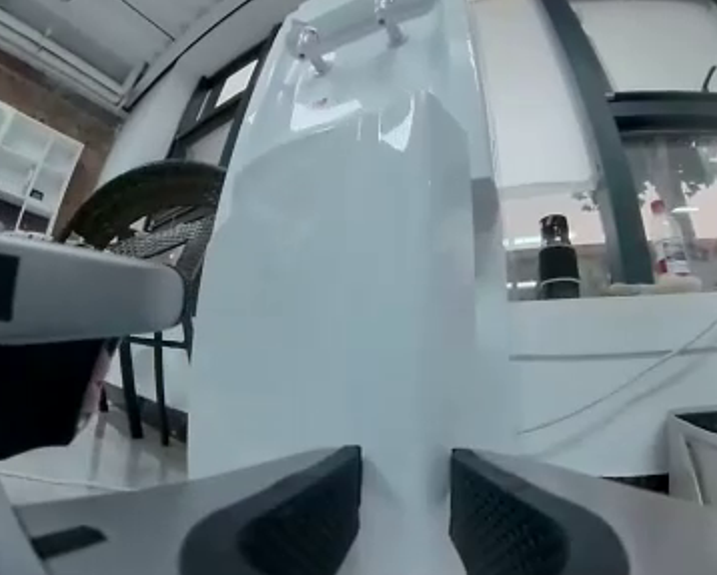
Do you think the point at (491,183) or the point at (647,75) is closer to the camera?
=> The point at (491,183).
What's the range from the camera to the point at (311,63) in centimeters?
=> 36.0 cm.
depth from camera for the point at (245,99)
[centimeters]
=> 173.8 cm.
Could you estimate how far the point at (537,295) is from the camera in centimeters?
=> 62.3 cm.
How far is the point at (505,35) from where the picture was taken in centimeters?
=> 97.7 cm.
